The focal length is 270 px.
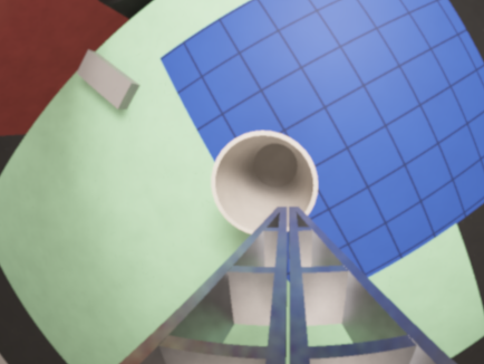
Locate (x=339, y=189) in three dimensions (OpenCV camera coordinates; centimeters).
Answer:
(10.8, 0.9, 28.9)

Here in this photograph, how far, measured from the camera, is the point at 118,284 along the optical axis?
0.385m

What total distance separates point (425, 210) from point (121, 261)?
1.381 feet

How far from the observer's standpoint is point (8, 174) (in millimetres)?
411

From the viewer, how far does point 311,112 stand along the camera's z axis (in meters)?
0.279

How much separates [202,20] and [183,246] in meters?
0.281

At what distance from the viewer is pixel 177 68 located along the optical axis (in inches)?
11.80

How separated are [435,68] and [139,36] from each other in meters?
0.371

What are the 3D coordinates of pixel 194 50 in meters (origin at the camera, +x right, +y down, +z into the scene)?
(-0.060, -0.152, 0.291)

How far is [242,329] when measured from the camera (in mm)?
354

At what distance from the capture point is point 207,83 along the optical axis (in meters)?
0.296

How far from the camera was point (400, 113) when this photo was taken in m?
0.258

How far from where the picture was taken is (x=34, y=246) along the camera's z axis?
0.426 m
